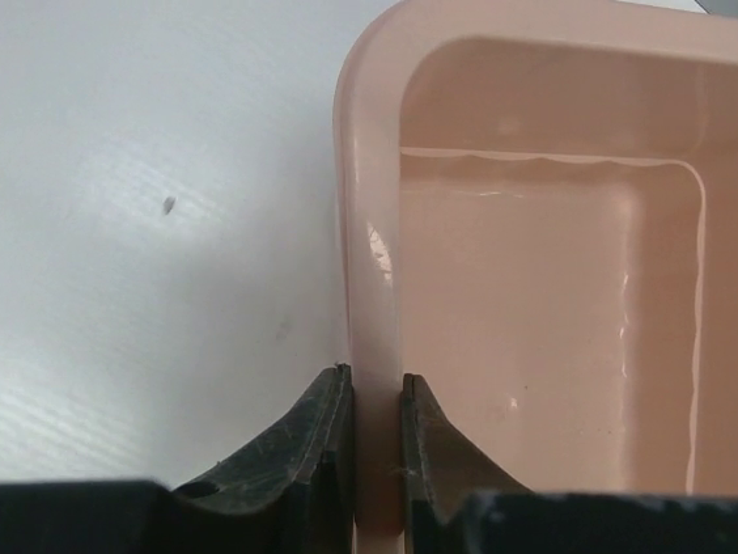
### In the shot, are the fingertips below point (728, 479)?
no

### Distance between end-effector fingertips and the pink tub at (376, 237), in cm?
4.1 centimeters

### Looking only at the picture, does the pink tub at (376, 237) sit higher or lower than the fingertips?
higher

